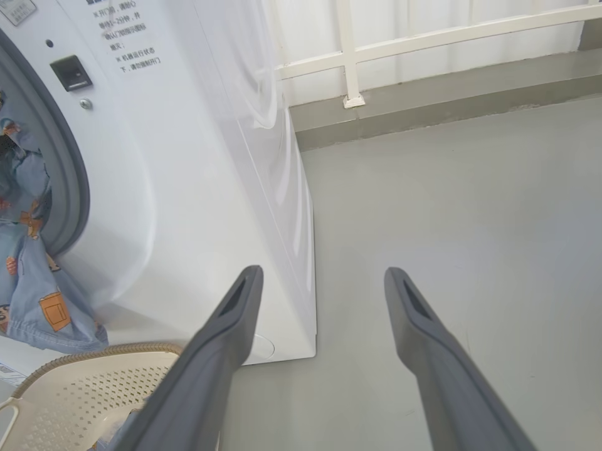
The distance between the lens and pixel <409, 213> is 26.5 inches.
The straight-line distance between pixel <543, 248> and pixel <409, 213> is 9.9 inches.
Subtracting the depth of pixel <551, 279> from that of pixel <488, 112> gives 18.1 inches.
